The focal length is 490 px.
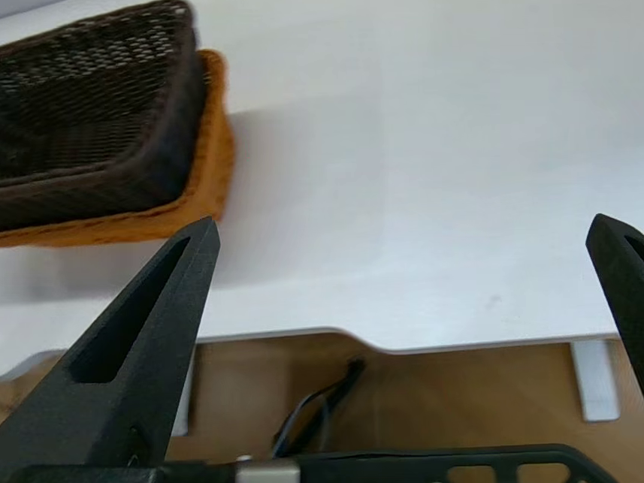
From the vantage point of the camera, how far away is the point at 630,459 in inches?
33.69

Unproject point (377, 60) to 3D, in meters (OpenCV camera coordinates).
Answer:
(0.064, -0.206, 0.554)

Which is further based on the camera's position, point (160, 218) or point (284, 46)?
point (284, 46)

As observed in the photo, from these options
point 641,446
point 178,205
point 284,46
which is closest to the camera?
point 178,205

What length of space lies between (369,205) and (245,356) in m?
0.847

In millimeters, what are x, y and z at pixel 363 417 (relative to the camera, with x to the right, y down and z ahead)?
(92, 387, 1053)

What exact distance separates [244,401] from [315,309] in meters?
0.817

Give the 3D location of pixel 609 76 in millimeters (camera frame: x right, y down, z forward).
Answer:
(274, -157, 446)

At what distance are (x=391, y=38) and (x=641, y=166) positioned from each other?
30.6 centimetres

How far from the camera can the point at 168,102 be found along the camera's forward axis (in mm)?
416

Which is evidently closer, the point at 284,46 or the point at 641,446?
the point at 284,46

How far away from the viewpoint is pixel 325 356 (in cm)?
114.7

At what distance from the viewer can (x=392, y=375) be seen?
42.29 inches

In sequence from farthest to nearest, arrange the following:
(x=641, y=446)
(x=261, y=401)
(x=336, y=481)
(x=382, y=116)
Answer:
(x=261, y=401), (x=641, y=446), (x=382, y=116), (x=336, y=481)

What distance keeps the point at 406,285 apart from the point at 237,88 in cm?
34.5

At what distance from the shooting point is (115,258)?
541mm

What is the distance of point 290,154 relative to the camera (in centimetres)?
53.0

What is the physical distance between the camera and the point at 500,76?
48.7 cm

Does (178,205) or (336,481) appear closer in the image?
(336,481)

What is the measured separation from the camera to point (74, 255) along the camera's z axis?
56.4 cm

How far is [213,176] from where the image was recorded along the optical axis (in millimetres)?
472

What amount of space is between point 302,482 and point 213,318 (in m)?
0.177

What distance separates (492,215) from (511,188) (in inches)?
1.25
